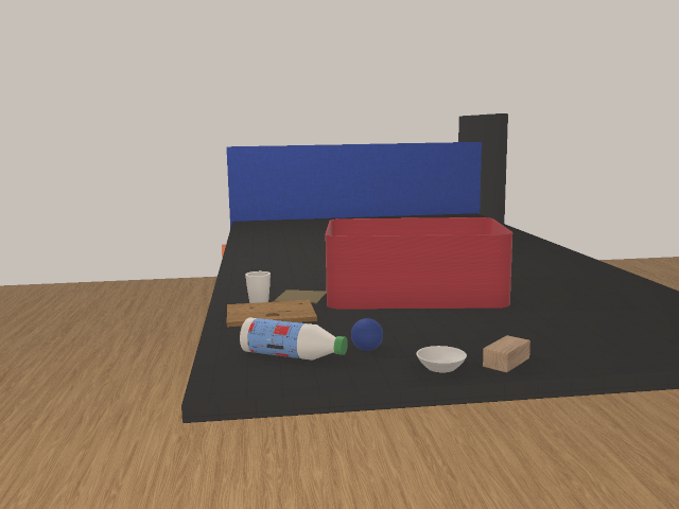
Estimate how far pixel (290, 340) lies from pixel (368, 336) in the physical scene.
about 13.5 cm

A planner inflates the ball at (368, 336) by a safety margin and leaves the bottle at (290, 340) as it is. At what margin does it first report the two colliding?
about 3.0 cm

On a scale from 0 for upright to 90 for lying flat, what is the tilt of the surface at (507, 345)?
about 90°

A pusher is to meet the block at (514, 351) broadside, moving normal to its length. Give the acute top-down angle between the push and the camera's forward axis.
about 49°

